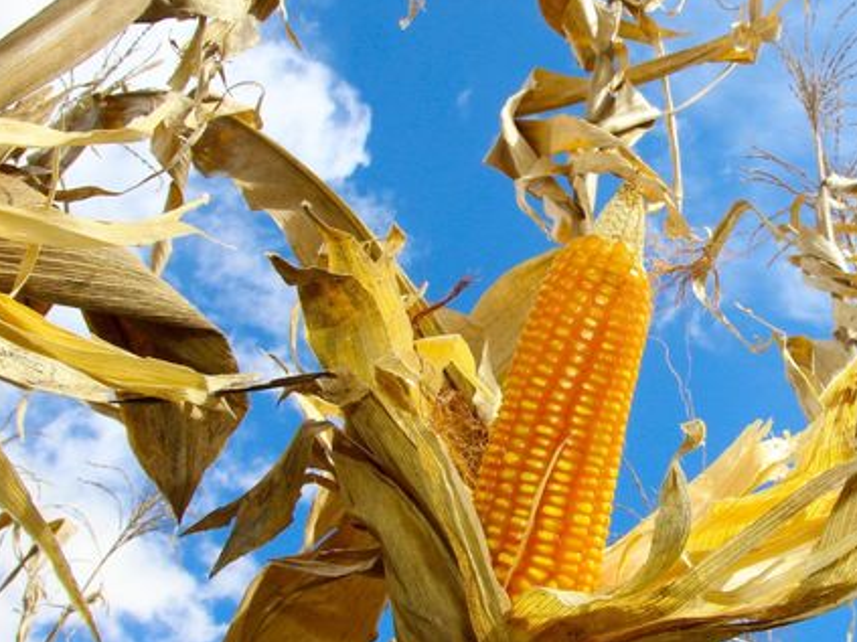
true width of the corn cob @ (x=564, y=418):
0.05 metres
